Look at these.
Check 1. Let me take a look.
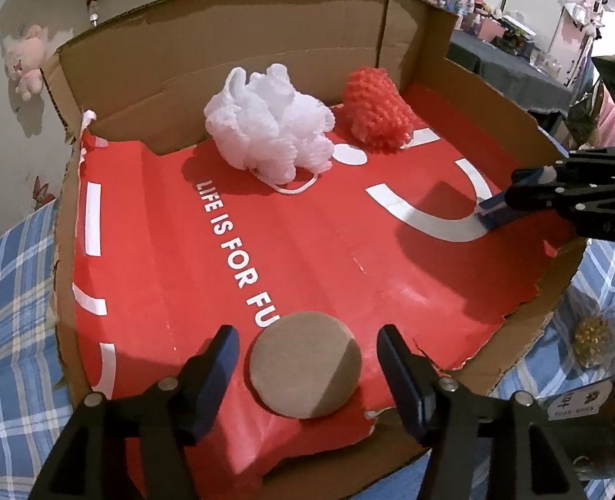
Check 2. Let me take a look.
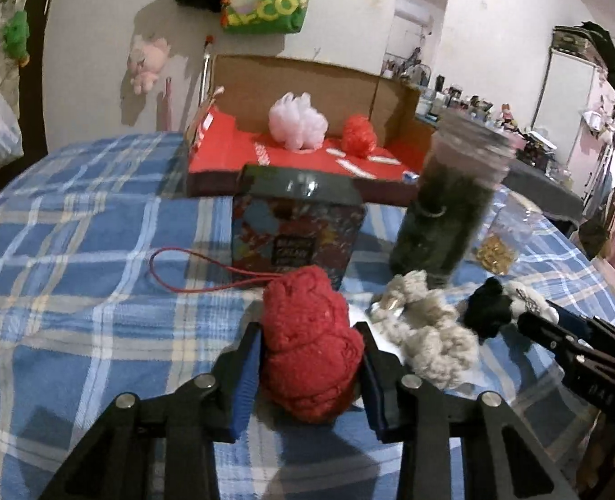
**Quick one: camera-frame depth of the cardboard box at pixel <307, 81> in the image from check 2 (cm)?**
40.3

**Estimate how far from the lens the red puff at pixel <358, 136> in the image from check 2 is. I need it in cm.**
40.6

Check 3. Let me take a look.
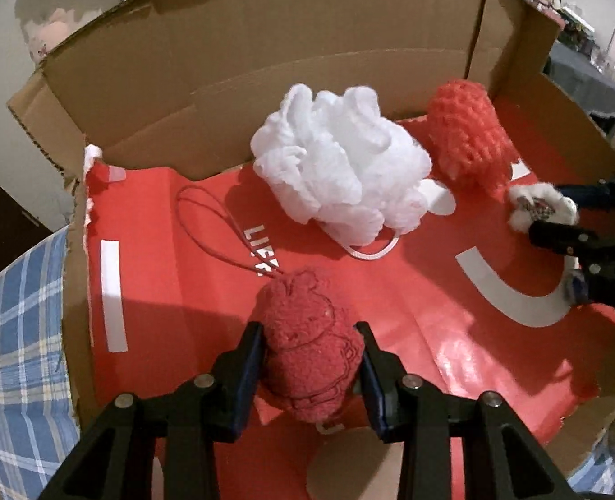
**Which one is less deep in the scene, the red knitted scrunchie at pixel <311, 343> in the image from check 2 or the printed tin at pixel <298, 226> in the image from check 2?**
red knitted scrunchie

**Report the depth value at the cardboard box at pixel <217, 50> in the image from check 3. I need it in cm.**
11.2

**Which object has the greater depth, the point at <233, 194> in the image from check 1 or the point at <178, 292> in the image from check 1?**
point at <233, 194> in the image from check 1

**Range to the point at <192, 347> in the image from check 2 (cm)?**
12.7

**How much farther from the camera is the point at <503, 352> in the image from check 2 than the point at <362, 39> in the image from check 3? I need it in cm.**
2.3

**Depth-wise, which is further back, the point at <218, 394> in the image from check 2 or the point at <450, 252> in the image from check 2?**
point at <450, 252> in the image from check 2

